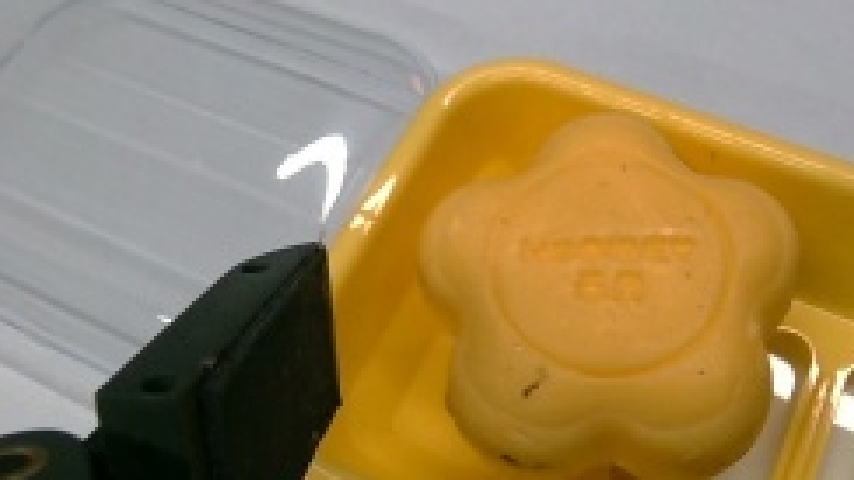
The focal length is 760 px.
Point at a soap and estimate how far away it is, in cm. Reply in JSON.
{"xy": [607, 261], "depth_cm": 12.0}
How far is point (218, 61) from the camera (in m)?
0.20
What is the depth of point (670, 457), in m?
0.11
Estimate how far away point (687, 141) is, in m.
0.14
